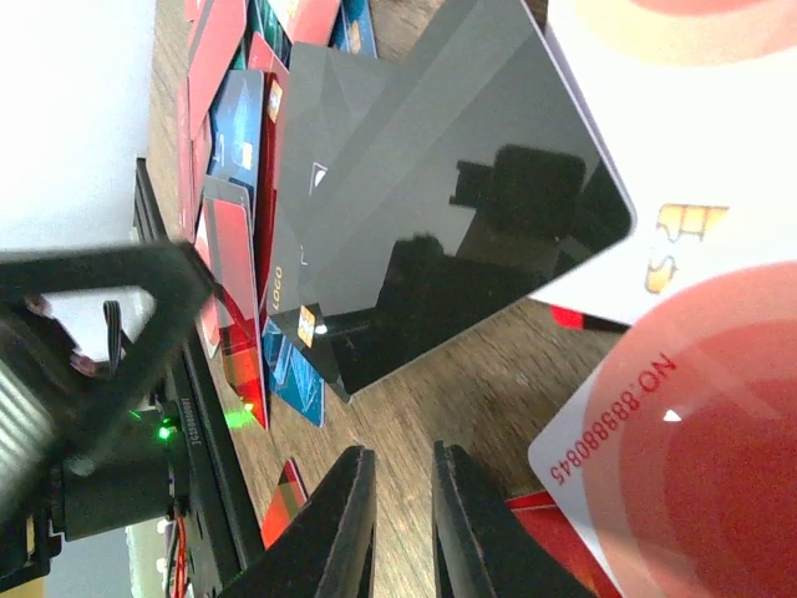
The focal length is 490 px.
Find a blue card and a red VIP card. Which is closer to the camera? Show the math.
Blue card: at (294, 380), depth ≈ 16.1 cm
Red VIP card: at (226, 199), depth ≈ 18.8 cm
Compare the depths: 16.1 < 18.8
Closer to the camera: blue card
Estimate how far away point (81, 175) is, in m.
0.456
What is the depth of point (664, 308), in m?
0.061
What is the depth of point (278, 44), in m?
0.151
